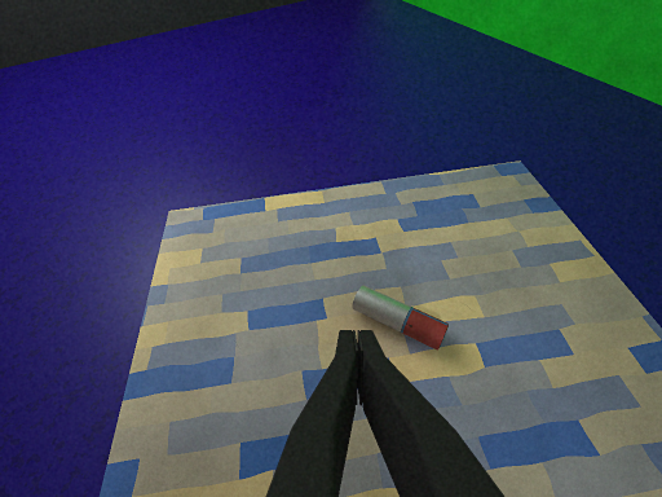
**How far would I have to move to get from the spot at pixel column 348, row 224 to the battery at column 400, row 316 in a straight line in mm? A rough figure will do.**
120

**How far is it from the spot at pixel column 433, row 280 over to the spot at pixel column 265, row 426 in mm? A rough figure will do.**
172

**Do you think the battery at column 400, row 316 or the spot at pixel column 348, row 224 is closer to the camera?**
battery at column 400, row 316

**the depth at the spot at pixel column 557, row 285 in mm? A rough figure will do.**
276

